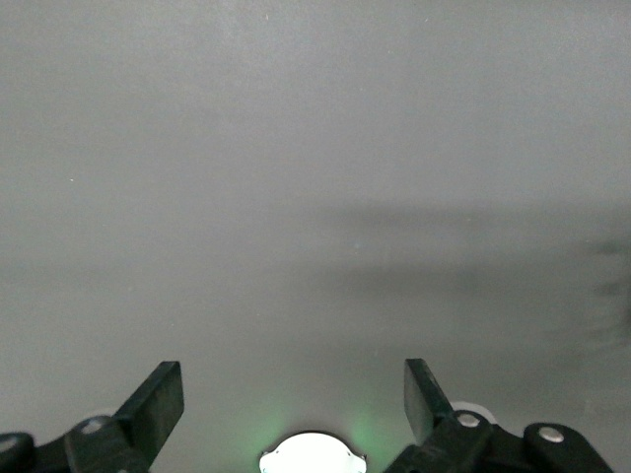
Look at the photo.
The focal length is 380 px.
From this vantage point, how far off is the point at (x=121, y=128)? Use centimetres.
~49.4 cm.

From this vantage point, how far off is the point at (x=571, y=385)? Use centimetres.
~61.6 cm.

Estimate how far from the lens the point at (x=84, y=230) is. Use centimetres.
~54.0 cm.

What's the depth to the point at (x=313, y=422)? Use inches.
~25.5 in.

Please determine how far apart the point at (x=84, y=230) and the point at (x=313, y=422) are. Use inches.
~18.6 in.

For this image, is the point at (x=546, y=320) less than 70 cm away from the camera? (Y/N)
Y.

